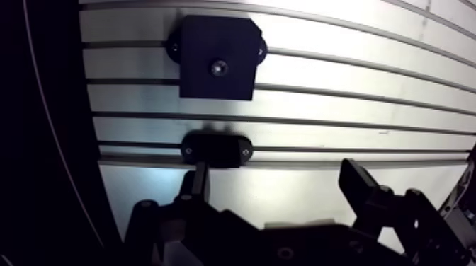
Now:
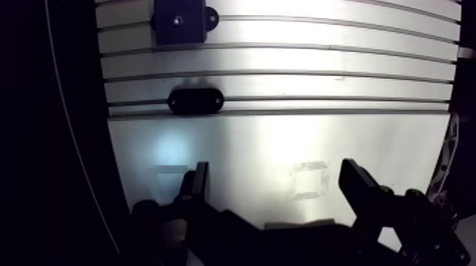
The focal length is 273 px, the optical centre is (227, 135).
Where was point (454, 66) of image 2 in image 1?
out of view
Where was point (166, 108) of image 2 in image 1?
[177, 154]
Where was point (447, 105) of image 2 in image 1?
[467, 154]
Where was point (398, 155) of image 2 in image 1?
hidden
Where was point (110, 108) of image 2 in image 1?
[100, 146]
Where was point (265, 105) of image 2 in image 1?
[298, 156]
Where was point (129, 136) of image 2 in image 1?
[128, 181]
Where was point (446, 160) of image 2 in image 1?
[451, 203]
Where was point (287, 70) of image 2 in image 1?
[333, 120]
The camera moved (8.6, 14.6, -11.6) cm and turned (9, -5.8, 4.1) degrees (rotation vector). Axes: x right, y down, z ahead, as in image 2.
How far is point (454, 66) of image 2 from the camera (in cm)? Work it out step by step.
Same point in image 1: out of view, so can't triangulate
Depth by eye ≈ 46.8 cm
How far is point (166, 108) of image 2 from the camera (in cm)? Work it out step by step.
Same point in image 1: (177, 154)
Lens distortion: small
Without the rotation = (177, 154) rotated by (-9, 5.8, -4.1) degrees = (207, 200)
Shift in y = 200 - 108 = 92 px
Pixels from centre = 200 - 135 = 65 px
Depth = (focal length * move down - pixels from centre * move ahead) / shift = (273 * 14.6 - 65 * (-11.6)) / 92 = (3985.8 - (-754)) / 92 = 4739.8 / 92 = 51.5 cm
